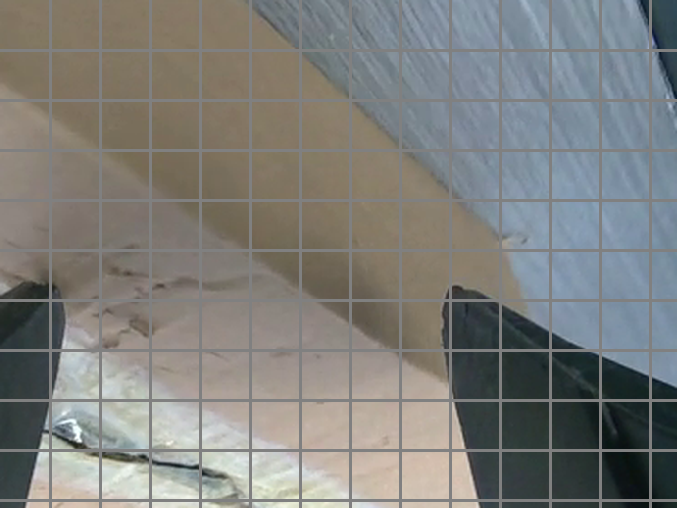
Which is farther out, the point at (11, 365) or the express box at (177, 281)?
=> express box at (177, 281)
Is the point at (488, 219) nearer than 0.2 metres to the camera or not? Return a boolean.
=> False
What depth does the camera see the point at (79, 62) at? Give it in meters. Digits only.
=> 0.118
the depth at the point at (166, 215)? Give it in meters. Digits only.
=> 0.125
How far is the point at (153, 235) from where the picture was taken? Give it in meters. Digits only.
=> 0.129
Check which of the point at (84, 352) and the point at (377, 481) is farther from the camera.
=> point at (377, 481)
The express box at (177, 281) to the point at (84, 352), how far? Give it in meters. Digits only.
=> 0.032
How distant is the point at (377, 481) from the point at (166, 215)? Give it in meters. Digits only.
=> 0.126
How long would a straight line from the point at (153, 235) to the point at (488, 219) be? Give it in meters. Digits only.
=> 0.187
